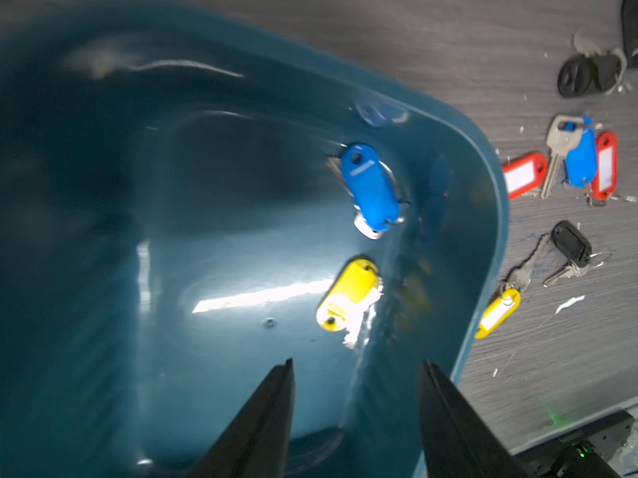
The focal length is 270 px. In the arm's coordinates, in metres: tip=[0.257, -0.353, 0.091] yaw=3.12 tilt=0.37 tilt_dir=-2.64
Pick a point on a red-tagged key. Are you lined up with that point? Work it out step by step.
Red-tagged key: pixel (525, 171)
Where the gripper would land: (312, 288)
Error right in the picture: about 0.149 m
Error up in the picture: about 0.059 m
Picture right, in the arm's axes = (cos(yaw), sin(yaw)) = (cos(3.12), sin(3.12)) = (-1.000, 0.022)
Picture up, in the arm's axes = (-sin(yaw), cos(yaw)) = (-0.022, -1.000)
Move = error right * picture right + error up * picture up = 0.149 * (-1.000, 0.022) + 0.059 * (-0.022, -1.000) = (-0.150, -0.056) m
Goal = tip + move = (0.257, -0.353) + (-0.150, -0.056) = (0.107, -0.409) m
Length of the move = sqrt((-0.150)^2 + (-0.056)^2) = 0.160 m
Lined up (within 0.02 m)? 0.160 >= 0.02, so no
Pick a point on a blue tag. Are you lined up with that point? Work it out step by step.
Blue tag: pixel (363, 173)
Where the gripper would land: (312, 288)
Error right in the picture: about 0.029 m
Error up in the picture: about 0.063 m
Picture right, in the arm's axes = (cos(yaw), sin(yaw)) = (cos(3.12), sin(3.12)) = (-1.000, 0.022)
Picture up, in the arm's axes = (-sin(yaw), cos(yaw)) = (-0.022, -1.000)
Move = error right * picture right + error up * picture up = 0.029 * (-1.000, 0.022) + 0.063 * (-0.022, -1.000) = (-0.030, -0.062) m
Goal = tip + move = (0.257, -0.353) + (-0.030, -0.062) = (0.227, -0.415) m
Length of the move = sqrt((-0.030)^2 + (-0.062)^2) = 0.069 m
Lined up (within 0.02 m)? 0.069 >= 0.02, so no
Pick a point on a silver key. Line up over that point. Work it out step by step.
Silver key: pixel (517, 281)
Where the gripper would land: (312, 288)
Error right in the picture: about 0.164 m
Error up in the picture: about -0.021 m, ignoring height (the point only appears above the landing spot because of the viewpoint)
Picture right, in the arm's axes = (cos(yaw), sin(yaw)) = (cos(3.12), sin(3.12)) = (-1.000, 0.022)
Picture up, in the arm's axes = (-sin(yaw), cos(yaw)) = (-0.022, -1.000)
Move = error right * picture right + error up * picture up = 0.164 * (-1.000, 0.022) + (-0.021) * (-0.022, -1.000) = (-0.164, 0.025) m
Goal = tip + move = (0.257, -0.353) + (-0.164, 0.025) = (0.093, -0.328) m
Length of the move = sqrt((-0.164)^2 + 0.025^2) = 0.166 m
Already lined up (within 0.02 m)? 0.166 >= 0.02, so no
